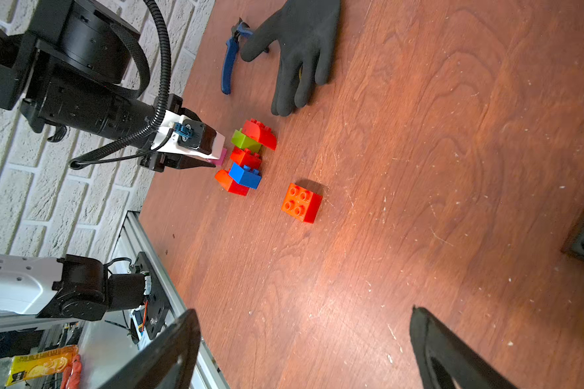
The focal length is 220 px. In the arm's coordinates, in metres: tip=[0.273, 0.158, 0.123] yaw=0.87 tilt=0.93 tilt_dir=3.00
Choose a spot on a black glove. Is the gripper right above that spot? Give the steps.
Black glove: pixel (303, 25)
Spot straight below the gripper: (390, 294)
Offset right in the picture ≈ -0.075 m
Offset up in the picture ≈ 0.306 m
Picture right, in the arm's axes = (cos(yaw), sin(yaw)) = (cos(0.87), sin(0.87)) = (0.645, 0.764)
Picture up, in the arm's axes = (-sin(yaw), cos(yaw)) = (-0.764, 0.645)
Move = offset right · picture right + offset up · picture up = -0.075 · (0.645, 0.764) + 0.306 · (-0.764, 0.645) = (-0.282, 0.140) m
New position = tip + move = (0.273, 0.158) + (-0.282, 0.140) = (-0.009, 0.298) m
Distance to move = √((-0.282)² + 0.140²) = 0.315 m
Lined up (within 0.02 m)? 0.315 ≥ 0.02, so no
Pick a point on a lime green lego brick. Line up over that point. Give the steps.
Lime green lego brick: pixel (241, 139)
Spot straight below the gripper: (390, 294)
Offset right in the picture ≈ -0.180 m
Offset up in the picture ≈ 0.181 m
Picture right, in the arm's axes = (cos(yaw), sin(yaw)) = (cos(0.87), sin(0.87)) = (0.645, 0.764)
Picture up, in the arm's axes = (-sin(yaw), cos(yaw)) = (-0.764, 0.645)
Move = offset right · picture right + offset up · picture up = -0.180 · (0.645, 0.764) + 0.181 · (-0.764, 0.645) = (-0.254, -0.021) m
New position = tip + move = (0.273, 0.158) + (-0.254, -0.021) = (0.019, 0.137) m
Distance to move = √((-0.254)² + (-0.021)²) = 0.255 m
Lined up to begin with (within 0.02 m)? 0.255 ≥ 0.02, so no
